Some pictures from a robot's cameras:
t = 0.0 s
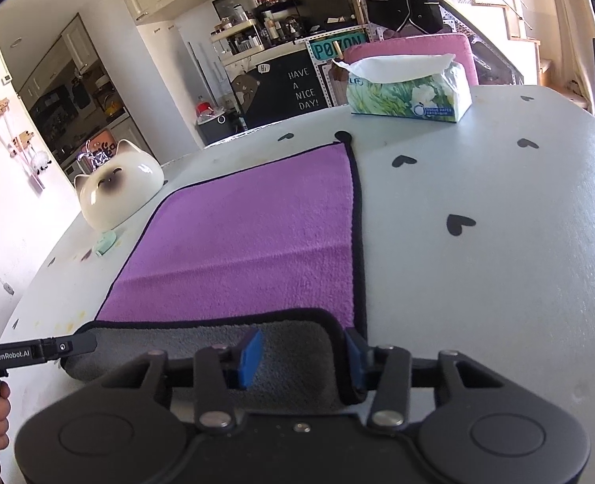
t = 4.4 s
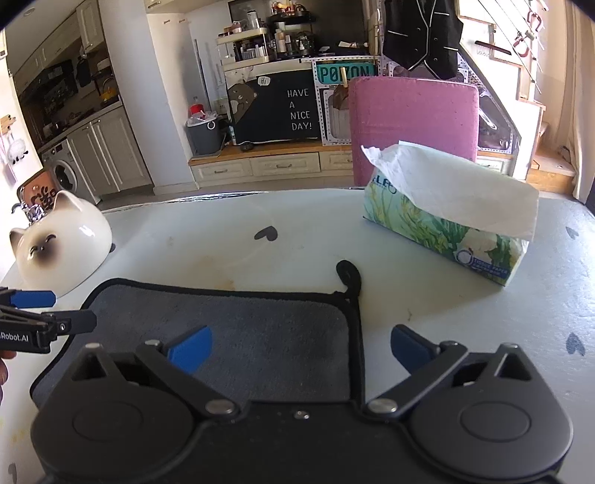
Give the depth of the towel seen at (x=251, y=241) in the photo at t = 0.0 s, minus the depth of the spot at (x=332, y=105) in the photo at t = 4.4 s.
-120.6 cm.
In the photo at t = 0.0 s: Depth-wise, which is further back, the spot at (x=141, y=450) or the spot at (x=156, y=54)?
The spot at (x=156, y=54).
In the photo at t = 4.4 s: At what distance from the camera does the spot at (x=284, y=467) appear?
3.8 cm.
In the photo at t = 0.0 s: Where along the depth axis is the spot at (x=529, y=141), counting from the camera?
24.5 cm.
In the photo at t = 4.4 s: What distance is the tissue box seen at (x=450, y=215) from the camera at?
19.8 cm.
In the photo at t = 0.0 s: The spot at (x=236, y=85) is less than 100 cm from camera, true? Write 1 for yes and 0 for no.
0
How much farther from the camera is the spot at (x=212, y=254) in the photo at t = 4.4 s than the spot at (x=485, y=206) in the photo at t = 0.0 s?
9.6 cm.
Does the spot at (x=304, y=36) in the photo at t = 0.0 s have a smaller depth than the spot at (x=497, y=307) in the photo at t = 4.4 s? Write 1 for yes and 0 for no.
0
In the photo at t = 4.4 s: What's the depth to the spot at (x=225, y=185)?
194.2 cm.
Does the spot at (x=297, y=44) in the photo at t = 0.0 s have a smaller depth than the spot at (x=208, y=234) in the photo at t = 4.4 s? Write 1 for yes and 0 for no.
0
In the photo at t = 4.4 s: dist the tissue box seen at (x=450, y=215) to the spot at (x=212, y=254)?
24.4 cm.
